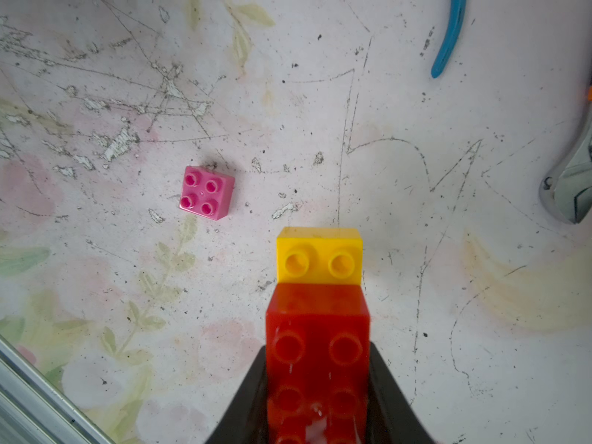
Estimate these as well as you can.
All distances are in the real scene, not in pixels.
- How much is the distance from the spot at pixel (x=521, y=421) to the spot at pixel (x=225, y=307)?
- 288 millimetres.
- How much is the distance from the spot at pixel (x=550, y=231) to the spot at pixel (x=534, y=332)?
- 83 millimetres.
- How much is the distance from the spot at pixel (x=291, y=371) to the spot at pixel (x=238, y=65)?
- 196 millimetres.
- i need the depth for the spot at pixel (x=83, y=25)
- 200 millimetres.
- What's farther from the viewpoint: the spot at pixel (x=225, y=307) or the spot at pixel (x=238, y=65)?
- The spot at pixel (x=225, y=307).
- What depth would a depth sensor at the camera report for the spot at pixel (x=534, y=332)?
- 200 millimetres.
